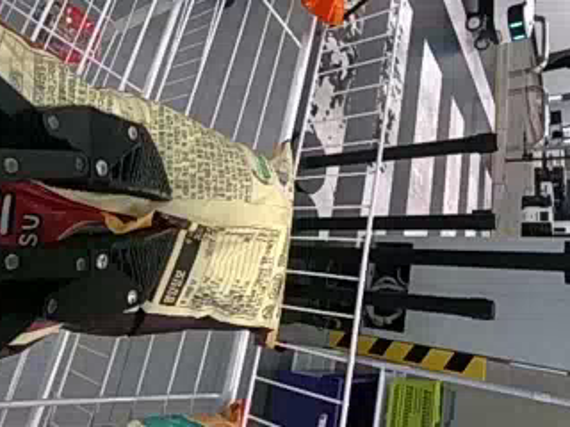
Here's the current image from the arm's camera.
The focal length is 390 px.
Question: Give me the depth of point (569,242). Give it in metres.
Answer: 0.96 meters

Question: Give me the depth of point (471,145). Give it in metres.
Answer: 1.43 meters

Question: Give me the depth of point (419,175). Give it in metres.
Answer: 3.36 meters

